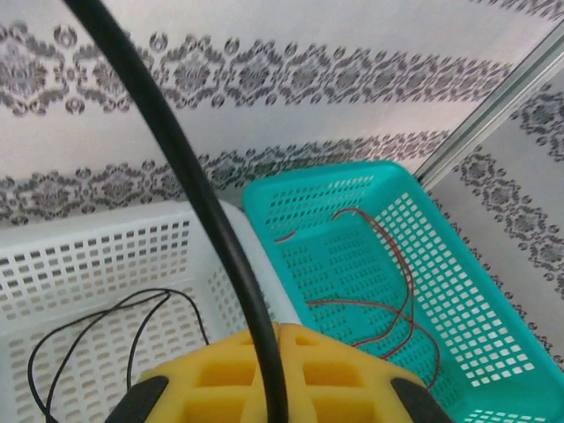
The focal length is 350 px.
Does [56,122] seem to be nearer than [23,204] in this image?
Yes

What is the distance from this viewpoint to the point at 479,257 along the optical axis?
65.8 cm

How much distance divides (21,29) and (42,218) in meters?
0.195

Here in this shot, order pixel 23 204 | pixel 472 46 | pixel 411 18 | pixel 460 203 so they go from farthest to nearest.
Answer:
1. pixel 460 203
2. pixel 472 46
3. pixel 411 18
4. pixel 23 204

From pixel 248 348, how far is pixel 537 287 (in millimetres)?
684

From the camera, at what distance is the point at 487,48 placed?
1.465ft

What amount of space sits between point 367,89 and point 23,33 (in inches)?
13.18

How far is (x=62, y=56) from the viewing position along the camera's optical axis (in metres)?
0.230

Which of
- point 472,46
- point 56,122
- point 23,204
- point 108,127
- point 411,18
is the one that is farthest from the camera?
point 472,46

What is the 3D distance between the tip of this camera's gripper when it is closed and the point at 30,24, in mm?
240

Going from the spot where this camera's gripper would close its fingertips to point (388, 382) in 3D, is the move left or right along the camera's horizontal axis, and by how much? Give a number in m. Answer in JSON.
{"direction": "right", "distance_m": 0.019}

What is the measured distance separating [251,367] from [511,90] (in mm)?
637

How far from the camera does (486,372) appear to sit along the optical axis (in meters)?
0.417

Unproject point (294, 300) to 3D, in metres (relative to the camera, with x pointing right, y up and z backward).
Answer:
(0.017, -0.077, -0.314)

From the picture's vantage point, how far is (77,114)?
269 millimetres

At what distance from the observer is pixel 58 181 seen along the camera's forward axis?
315 mm

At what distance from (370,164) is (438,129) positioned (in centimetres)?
21.1

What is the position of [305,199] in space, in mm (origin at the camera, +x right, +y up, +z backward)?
(37, 19, -436)

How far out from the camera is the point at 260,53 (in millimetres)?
301

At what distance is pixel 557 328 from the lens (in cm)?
56.9

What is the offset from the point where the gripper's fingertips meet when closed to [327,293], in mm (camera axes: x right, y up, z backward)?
(65, -68, -352)

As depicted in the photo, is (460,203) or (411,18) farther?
(460,203)

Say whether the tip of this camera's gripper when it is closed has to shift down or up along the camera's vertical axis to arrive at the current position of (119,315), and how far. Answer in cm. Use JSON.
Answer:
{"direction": "down", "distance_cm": 6.7}

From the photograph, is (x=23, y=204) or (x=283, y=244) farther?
(x=283, y=244)

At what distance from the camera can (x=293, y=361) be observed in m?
0.070

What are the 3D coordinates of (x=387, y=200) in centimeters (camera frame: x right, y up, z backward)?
(16.0, 2.0, -50.0)

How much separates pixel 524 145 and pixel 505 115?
2.29 inches
